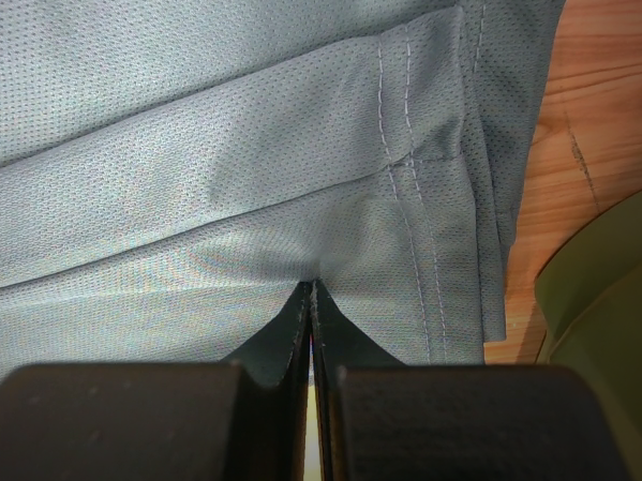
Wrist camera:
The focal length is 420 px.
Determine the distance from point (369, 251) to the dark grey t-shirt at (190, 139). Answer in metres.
0.067 meters

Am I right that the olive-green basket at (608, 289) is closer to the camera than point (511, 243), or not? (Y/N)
Y

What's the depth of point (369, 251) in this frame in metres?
0.141 meters

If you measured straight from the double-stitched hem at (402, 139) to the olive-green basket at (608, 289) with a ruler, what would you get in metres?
0.074 meters

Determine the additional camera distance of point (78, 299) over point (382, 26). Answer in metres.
0.046 meters

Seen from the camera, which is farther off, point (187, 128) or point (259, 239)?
Point (259, 239)

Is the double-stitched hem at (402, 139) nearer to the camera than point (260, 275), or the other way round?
The double-stitched hem at (402, 139)

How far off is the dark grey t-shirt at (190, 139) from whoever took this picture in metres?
0.114 meters

